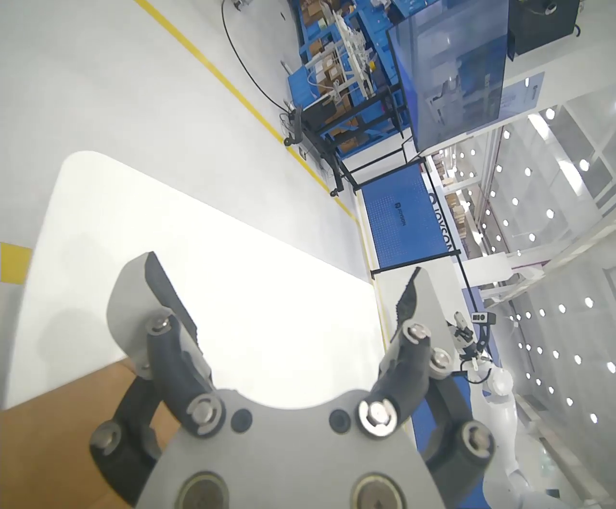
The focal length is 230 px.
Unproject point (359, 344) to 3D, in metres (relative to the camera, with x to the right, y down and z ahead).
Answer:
(0.193, 0.256, 0.681)

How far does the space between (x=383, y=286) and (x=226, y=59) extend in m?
3.17

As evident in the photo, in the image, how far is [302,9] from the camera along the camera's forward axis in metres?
3.66

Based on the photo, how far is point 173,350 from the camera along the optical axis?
0.07 m

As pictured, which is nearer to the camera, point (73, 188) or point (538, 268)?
point (73, 188)

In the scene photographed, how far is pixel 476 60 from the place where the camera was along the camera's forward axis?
62.83 inches

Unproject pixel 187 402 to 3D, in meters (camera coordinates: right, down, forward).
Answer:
(-0.030, 0.040, 0.062)

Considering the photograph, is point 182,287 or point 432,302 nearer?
point 432,302

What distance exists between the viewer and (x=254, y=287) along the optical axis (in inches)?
13.92

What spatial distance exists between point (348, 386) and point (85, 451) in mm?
531

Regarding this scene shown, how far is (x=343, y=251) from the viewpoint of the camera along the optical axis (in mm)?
2679

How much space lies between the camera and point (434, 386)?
0.254 ft

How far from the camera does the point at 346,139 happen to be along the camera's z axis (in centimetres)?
257.7

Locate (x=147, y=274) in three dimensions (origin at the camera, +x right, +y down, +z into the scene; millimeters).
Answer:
(-57, 6, 88)

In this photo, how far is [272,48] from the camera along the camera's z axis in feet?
8.27

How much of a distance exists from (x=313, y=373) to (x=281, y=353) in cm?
11.2

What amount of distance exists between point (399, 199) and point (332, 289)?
346.9 centimetres

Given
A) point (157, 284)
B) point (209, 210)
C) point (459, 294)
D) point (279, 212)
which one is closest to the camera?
point (157, 284)

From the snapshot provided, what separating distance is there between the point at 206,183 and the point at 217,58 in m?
1.10

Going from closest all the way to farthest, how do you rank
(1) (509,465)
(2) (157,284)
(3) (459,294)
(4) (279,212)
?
(2) (157,284) → (1) (509,465) → (4) (279,212) → (3) (459,294)

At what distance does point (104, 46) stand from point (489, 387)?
5.951 ft

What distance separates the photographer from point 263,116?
6.141ft

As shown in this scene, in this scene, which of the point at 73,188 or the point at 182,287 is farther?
the point at 182,287
